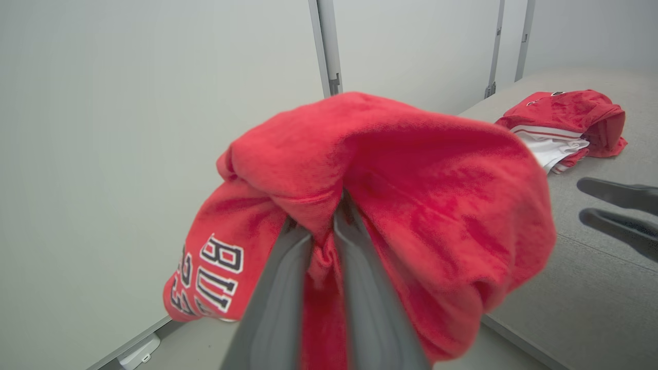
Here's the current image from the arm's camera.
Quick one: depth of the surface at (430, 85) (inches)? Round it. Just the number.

42

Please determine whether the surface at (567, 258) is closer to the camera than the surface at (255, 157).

No.

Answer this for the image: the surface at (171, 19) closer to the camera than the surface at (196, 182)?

Yes.

